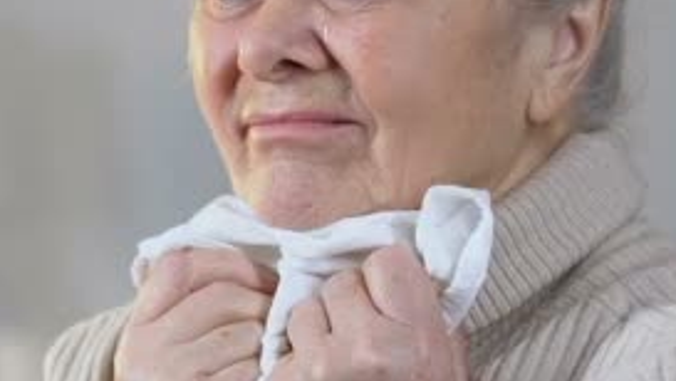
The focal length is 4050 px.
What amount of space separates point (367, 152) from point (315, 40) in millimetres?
85

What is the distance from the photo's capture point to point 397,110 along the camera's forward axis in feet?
8.95

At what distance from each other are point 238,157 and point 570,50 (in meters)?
0.26

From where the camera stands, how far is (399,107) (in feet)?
8.94

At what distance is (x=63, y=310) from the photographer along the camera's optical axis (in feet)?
23.9

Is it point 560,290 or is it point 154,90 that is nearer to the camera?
point 560,290

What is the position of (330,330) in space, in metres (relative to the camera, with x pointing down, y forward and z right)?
(0.09, 2.62, 0.00)

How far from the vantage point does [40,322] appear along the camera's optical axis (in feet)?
23.9

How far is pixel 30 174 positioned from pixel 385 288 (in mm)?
4573

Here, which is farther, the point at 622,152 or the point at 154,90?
the point at 154,90

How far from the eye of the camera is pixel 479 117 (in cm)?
280

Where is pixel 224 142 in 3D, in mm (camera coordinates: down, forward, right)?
(-34, 2850, -80)

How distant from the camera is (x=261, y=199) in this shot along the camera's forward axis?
277cm

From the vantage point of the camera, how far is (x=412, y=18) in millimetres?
2727

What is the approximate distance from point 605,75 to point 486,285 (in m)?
0.32

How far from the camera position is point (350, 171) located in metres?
2.75

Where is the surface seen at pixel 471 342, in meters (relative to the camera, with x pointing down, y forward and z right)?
(0.10, 2.77, 0.09)

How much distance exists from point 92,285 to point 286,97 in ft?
14.9

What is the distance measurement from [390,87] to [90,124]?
4.49 metres

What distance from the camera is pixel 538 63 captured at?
9.39 feet
